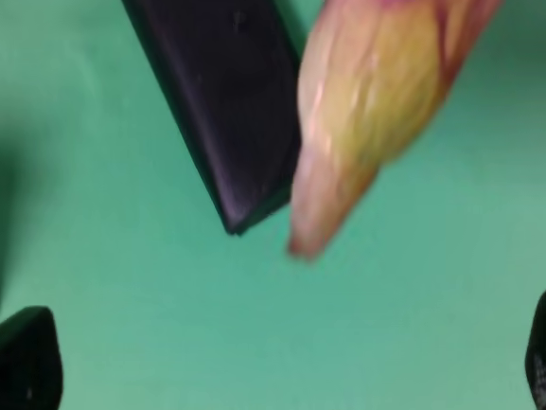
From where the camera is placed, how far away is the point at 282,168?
0.839 ft

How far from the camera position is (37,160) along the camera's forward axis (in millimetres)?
291

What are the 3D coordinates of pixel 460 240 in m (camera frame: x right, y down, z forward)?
(0.084, 0.016, 0.261)

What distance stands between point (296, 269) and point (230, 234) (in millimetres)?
36

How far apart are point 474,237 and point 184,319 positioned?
0.461 feet

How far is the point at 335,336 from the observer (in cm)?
26.8

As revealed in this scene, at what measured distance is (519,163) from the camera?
259mm

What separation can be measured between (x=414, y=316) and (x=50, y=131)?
199 mm

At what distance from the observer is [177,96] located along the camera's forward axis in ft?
0.880

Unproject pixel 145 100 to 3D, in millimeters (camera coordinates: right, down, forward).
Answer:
(-63, -51, 283)

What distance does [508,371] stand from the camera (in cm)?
25.6

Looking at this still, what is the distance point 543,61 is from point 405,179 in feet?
0.263

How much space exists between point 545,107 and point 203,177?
158 mm

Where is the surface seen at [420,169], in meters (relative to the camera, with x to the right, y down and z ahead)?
(0.068, -0.016, 0.265)

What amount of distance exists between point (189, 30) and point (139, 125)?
0.053 m

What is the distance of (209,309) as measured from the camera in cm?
27.7

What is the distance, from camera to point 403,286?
0.867ft

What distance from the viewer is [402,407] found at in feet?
0.860
